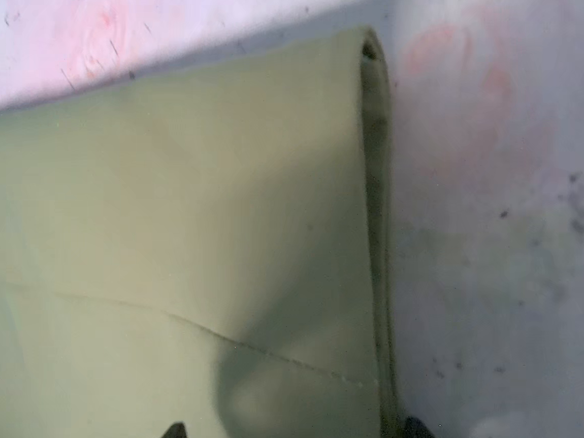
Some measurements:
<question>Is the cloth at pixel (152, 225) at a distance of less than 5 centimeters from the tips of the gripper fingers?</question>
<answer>no</answer>
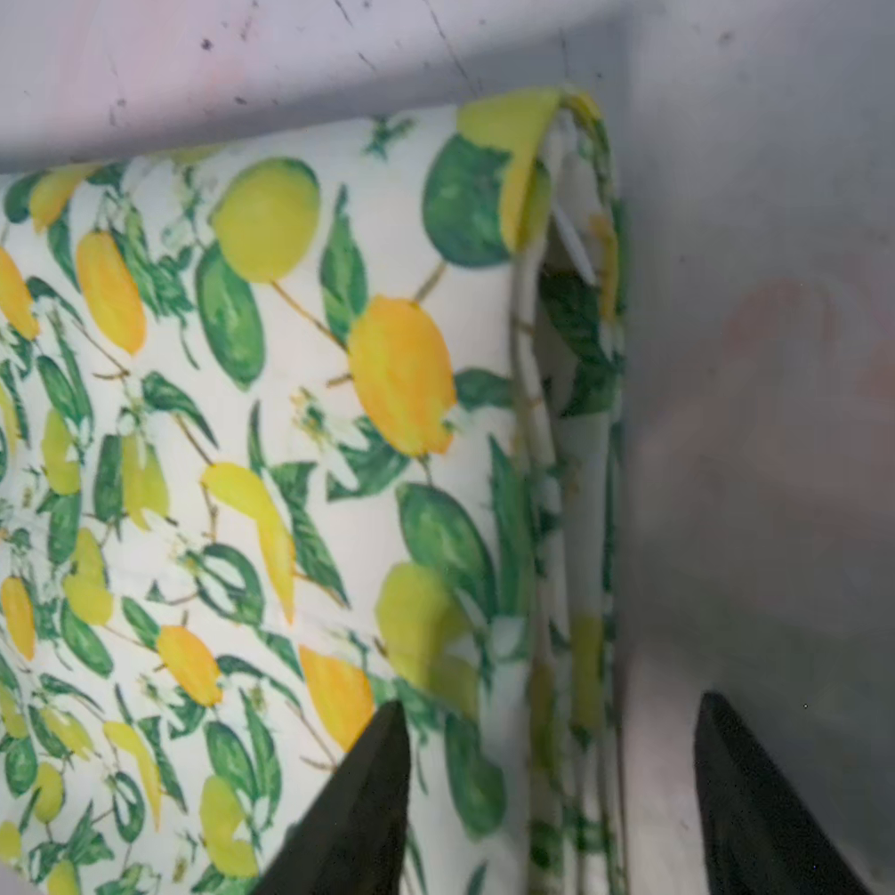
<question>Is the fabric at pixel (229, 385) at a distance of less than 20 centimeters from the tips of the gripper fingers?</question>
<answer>yes</answer>
